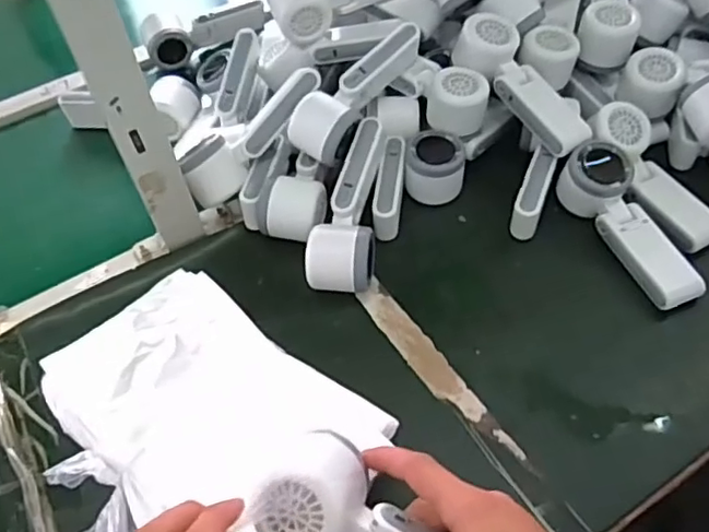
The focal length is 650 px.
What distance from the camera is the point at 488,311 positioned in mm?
569

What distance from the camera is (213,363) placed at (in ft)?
1.629

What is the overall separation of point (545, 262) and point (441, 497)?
0.307 m

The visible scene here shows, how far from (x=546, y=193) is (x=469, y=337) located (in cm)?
17.3

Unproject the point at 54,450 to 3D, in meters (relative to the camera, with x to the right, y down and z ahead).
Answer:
(-0.234, 0.144, 0.506)

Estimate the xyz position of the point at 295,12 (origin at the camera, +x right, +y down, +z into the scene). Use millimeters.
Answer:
(-61, -260, 655)

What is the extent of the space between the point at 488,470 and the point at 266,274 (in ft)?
0.855

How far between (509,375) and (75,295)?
0.398 meters

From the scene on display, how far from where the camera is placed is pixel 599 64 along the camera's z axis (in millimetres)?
679

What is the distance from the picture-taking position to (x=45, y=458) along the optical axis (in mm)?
504

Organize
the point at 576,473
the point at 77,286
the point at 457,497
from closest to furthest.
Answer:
the point at 457,497 → the point at 576,473 → the point at 77,286

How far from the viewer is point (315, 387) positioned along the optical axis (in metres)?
0.490

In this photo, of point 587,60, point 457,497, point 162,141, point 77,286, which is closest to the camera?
point 457,497

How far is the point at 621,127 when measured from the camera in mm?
627

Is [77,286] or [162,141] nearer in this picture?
[162,141]

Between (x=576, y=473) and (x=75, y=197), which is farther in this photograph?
(x=75, y=197)

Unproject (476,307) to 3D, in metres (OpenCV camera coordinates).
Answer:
(0.108, 0.037, 0.573)

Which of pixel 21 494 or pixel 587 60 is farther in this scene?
pixel 587 60

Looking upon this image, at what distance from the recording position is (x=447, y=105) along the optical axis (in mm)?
623

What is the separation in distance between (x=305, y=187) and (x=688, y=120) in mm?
377

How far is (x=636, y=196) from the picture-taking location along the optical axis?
0.619m

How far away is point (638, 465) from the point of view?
0.481m

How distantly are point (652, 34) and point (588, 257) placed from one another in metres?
0.281
